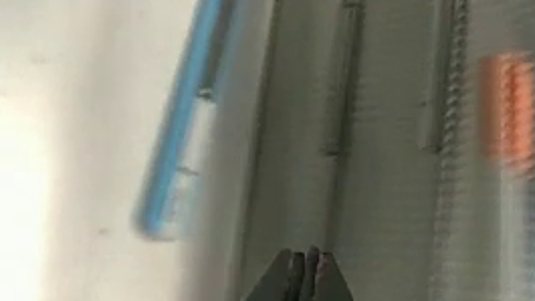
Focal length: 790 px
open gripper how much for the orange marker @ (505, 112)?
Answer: 0.019 metres
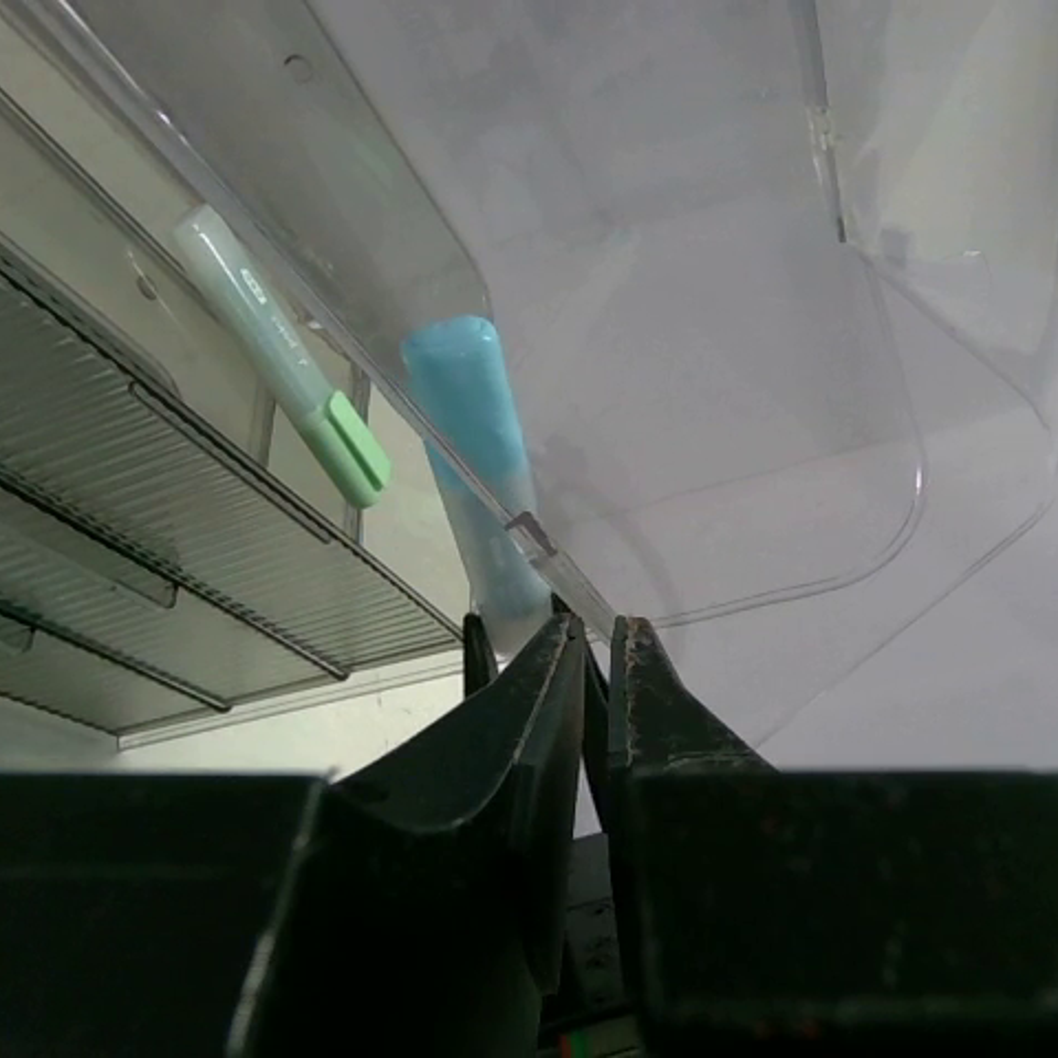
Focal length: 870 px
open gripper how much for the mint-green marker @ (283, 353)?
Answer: 0.019 metres
